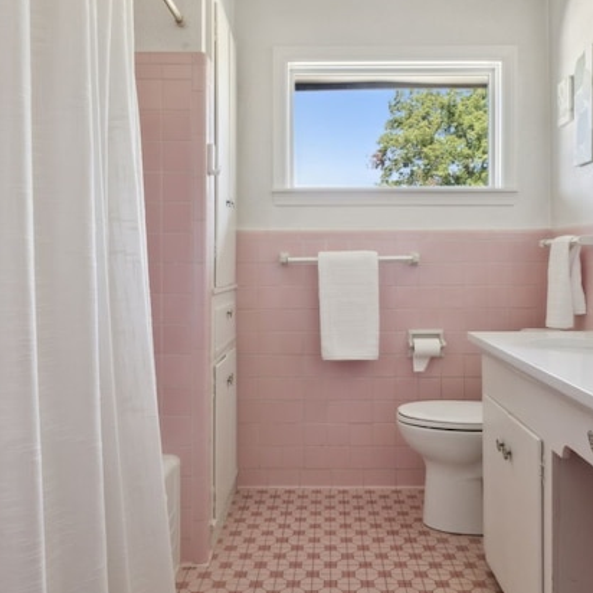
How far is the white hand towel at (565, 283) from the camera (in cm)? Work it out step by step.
Edges: (566, 235), (565, 330)
Actual span ≈ 36.3 cm
Apparent span = √((566 - 565)² + (330 - 235)²) = 95 px
Focal length ≈ 650 px
Distance = focal length · actual span / apparent span = 650 · 36.3 / 95 = 248.4 cm
